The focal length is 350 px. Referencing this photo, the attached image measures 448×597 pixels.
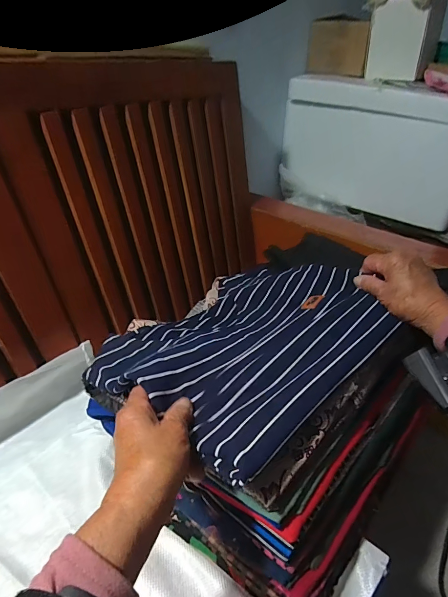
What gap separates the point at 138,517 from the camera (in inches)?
8.85

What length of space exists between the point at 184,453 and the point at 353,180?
1.000 m

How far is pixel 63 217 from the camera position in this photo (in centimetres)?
56.9

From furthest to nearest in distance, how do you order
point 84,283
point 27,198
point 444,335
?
point 84,283 → point 27,198 → point 444,335

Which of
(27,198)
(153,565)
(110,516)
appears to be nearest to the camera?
(110,516)

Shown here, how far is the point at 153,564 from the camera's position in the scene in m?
0.399

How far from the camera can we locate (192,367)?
385 mm

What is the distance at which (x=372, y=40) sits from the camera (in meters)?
0.903

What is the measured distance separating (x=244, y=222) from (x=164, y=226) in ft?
0.753

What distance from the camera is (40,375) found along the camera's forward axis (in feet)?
1.815

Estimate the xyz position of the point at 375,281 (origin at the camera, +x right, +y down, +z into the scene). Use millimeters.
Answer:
(191, -20, 434)

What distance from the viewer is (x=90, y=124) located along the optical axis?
0.575 meters

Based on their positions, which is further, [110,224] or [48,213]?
[110,224]

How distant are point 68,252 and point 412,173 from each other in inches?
33.02

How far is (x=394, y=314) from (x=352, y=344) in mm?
74

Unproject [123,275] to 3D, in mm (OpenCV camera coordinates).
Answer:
(-178, -37, 667)

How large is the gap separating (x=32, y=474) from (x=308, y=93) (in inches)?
40.30

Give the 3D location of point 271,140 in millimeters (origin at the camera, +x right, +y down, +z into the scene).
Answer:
(140, -439, 1054)

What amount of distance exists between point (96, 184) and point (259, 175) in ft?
1.962

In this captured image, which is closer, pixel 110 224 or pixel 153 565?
pixel 153 565

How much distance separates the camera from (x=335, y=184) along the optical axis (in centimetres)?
109.2

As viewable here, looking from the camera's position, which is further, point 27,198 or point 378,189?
point 378,189

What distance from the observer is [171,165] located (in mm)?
696
